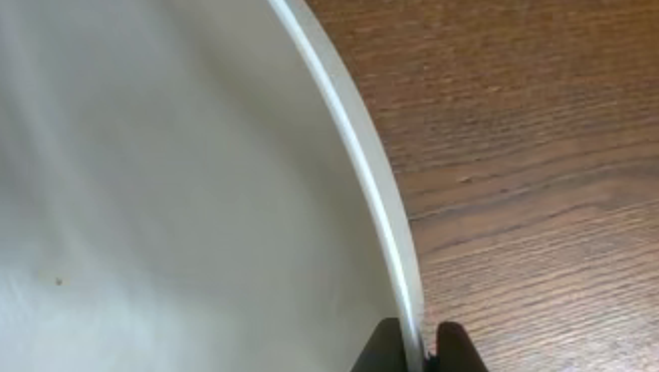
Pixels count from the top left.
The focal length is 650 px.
What's the depth to the spot at pixel [469, 190] (m)? Format: JSON
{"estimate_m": 0.215}
What's the z-distance of the spot at pixel [639, 5] from the camera (m)? Format: JSON
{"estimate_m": 0.219}
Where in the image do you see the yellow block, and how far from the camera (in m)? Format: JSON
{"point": null, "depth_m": null}
